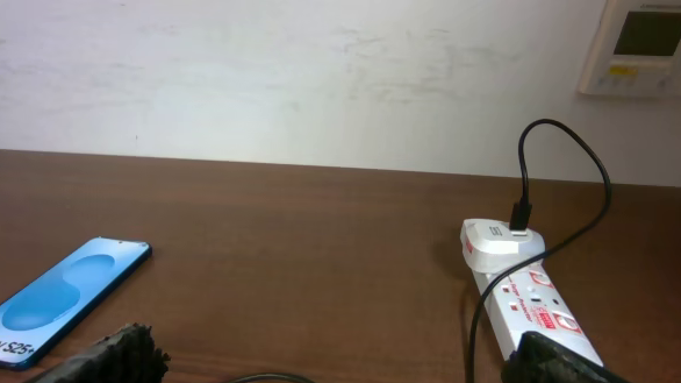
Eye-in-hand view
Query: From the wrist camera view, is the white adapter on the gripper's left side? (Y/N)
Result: N.
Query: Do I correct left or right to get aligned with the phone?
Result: Left.
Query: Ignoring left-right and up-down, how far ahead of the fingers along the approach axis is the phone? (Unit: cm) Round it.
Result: Around 15 cm.
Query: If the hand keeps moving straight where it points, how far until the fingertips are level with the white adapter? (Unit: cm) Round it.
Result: Around 19 cm.
